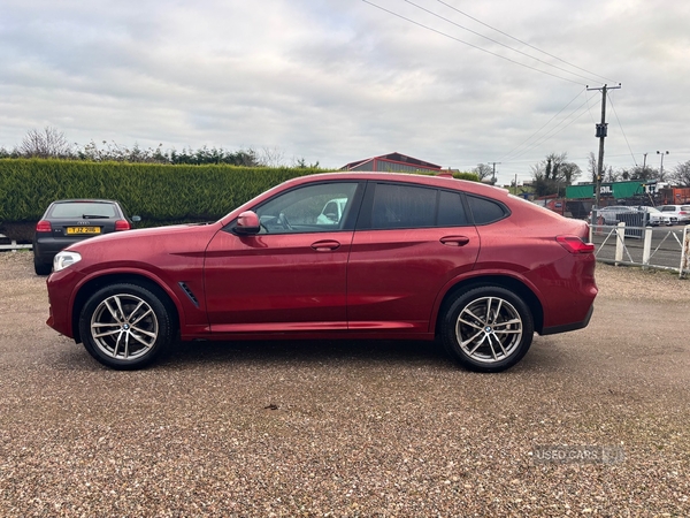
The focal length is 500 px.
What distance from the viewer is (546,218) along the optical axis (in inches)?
160

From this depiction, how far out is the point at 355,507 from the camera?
223cm

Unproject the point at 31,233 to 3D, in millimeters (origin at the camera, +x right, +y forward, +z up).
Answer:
(-8913, 14273, 736)

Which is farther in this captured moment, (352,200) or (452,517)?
(352,200)

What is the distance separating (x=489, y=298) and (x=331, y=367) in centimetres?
137

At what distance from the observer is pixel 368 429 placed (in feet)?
9.72

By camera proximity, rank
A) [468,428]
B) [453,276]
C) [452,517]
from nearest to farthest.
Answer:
[452,517] → [468,428] → [453,276]

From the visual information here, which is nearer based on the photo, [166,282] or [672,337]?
[166,282]

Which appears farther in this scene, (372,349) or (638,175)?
(638,175)

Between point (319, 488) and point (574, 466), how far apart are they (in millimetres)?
1315

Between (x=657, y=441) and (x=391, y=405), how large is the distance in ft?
5.05

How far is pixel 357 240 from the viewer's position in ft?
12.9

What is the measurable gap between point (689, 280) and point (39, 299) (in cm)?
1116

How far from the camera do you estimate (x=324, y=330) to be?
13.1 ft

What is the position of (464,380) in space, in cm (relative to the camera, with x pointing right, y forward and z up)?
(90, 381, -92)

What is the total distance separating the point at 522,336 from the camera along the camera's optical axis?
3938mm

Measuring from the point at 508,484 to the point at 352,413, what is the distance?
108 centimetres

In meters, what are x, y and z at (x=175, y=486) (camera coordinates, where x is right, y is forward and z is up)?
(-0.80, 2.38, -1.08)

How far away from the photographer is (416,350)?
460 cm

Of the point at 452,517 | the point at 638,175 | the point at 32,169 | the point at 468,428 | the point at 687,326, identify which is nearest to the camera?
the point at 452,517

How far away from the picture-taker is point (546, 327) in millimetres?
3979

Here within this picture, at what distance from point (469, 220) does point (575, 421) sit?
1669mm

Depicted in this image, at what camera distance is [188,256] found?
394cm
